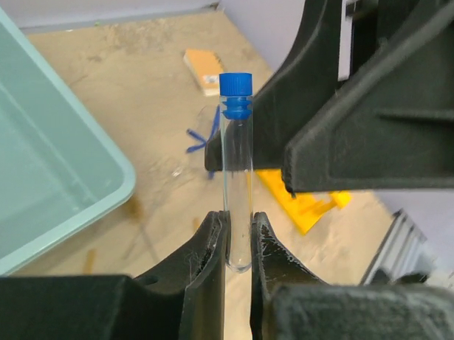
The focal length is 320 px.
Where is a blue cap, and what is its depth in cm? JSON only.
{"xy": [234, 82], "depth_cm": 11.4}
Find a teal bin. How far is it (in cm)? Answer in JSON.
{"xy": [37, 170], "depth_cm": 41.4}
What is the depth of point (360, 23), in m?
0.18
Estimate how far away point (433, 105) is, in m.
0.11
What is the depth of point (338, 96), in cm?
9.6
